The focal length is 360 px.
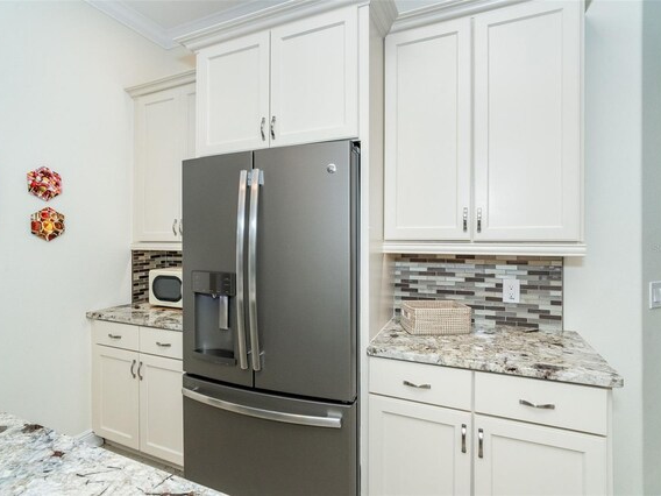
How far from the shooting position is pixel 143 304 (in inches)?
100

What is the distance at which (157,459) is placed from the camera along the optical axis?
217 centimetres

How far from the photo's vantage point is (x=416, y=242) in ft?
5.95

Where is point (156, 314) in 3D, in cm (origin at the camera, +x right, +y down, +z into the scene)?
(-110, 42, 223)

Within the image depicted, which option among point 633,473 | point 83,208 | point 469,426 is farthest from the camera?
point 83,208

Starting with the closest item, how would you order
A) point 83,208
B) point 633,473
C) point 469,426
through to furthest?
point 469,426
point 633,473
point 83,208

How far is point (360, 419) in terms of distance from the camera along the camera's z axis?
1543 millimetres

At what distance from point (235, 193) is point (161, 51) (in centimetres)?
192

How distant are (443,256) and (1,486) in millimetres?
1912

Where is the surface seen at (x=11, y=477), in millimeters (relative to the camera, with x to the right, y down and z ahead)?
(-603, 433, 658)

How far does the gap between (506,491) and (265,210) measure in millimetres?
1457

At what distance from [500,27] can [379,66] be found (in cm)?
56

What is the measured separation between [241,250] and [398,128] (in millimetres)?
989

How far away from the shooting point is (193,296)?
1.73m

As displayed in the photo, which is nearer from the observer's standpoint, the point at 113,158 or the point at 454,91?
the point at 454,91

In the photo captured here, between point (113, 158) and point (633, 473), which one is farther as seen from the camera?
point (113, 158)

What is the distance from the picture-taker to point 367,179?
158 cm

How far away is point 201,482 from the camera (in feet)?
5.73

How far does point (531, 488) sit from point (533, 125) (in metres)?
1.46

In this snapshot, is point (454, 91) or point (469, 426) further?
point (454, 91)

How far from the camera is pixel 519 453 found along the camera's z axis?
4.44 ft

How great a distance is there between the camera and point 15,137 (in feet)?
6.25

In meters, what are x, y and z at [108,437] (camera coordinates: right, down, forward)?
(-1.42, 1.21, 2.25)
